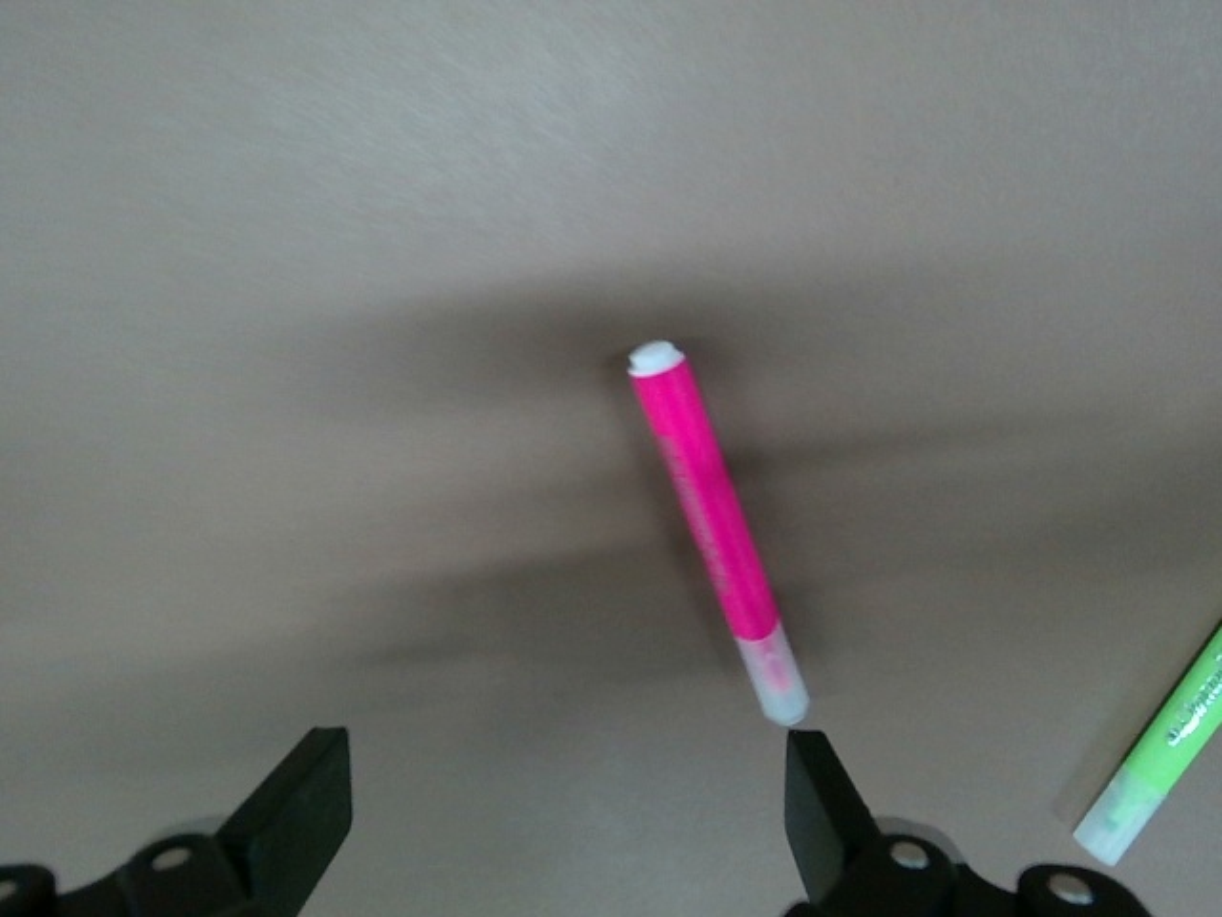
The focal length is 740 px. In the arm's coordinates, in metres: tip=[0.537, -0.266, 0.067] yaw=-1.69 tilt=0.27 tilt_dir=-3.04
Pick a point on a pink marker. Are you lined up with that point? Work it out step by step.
Pink marker: pixel (716, 526)
Where the gripper would land: (568, 582)
Error right in the image ≈ 0.046 m
Error up in the image ≈ 0.022 m
Image right, in the arm's axes = (cos(yaw), sin(yaw)) = (cos(-1.69), sin(-1.69)) = (-0.119, -0.993)
Image up, in the arm's axes = (-sin(yaw), cos(yaw)) = (0.993, -0.119)
Move = error right × image right + error up × image up = 0.046 × (-0.119, -0.993) + 0.022 × (0.993, -0.119) = (0.016, -0.048) m
New position = tip + move = (0.537, -0.266) + (0.016, -0.048) = (0.553, -0.314) m
Distance to move = √(0.016² + (-0.048)²) = 0.051 m
Lined up (within 0.02 m)? 0.051 ≥ 0.02, so no
